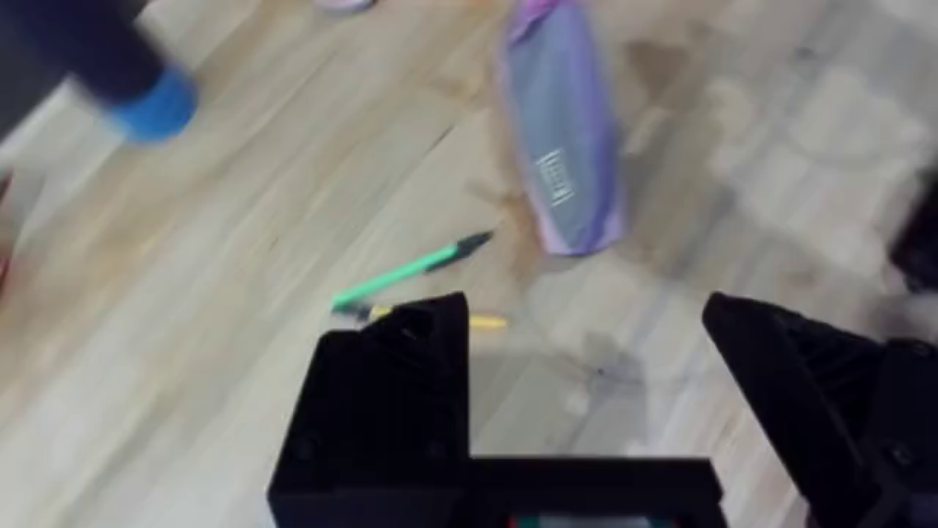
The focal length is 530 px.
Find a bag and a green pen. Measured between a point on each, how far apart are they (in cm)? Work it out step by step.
Bag: pixel (551, 82), depth ≈ 41.8 cm
Green pen: pixel (447, 255), depth ≈ 45.5 cm
Difference in the image plane ≈ 15.8 cm
Depth difference = 45.5 - 41.8 = 3.7 cm
Straight-line distance = √(difference in the image plane² + depth difference²) = √(15.8² + 3.7²) = 16.2 cm
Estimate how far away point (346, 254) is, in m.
0.464
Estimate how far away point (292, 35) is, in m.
0.515
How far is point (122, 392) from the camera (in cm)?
43.6
